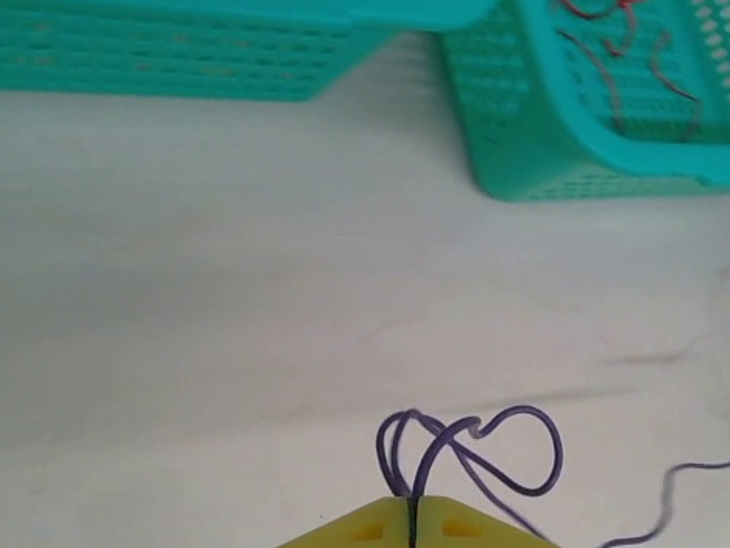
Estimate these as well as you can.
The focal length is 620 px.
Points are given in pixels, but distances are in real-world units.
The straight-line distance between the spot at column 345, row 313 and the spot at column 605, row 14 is 26.7 centimetres.
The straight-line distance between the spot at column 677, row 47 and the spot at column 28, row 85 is 37.6 centimetres.
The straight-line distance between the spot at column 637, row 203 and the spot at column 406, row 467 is 20.7 centimetres.
